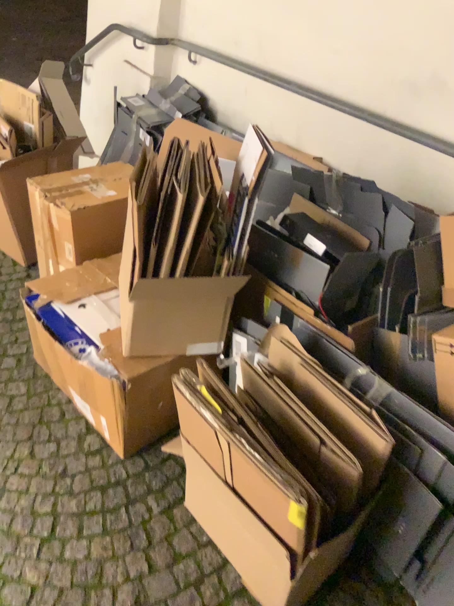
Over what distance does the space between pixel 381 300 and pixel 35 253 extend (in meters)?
1.29

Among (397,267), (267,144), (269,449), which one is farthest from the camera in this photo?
(397,267)

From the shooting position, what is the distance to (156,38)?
259cm

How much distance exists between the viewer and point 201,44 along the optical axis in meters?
2.40

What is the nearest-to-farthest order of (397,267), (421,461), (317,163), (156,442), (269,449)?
(269,449) → (421,461) → (397,267) → (156,442) → (317,163)

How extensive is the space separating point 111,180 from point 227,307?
24.2 inches

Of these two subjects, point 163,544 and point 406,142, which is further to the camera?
point 406,142

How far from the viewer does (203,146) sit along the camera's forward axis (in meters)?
1.48

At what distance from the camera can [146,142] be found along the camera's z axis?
1700 mm

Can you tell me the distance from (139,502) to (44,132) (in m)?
1.56

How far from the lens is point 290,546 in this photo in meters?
1.01

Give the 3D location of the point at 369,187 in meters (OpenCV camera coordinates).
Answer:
(0.42, -0.32, 1.48)

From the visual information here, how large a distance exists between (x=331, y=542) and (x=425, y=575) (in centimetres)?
31

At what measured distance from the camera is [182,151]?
134 centimetres

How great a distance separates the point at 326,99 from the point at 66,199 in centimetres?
102

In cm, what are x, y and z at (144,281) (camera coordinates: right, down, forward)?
(-20, -4, 123)

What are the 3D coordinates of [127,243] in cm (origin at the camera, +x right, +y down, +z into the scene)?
(-27, -14, 137)

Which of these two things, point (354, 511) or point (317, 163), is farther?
point (317, 163)

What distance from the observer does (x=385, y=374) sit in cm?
141

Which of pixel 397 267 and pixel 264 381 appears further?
pixel 397 267

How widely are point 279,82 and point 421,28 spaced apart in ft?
2.07

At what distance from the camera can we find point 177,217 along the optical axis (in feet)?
4.03

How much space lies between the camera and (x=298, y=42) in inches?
75.5
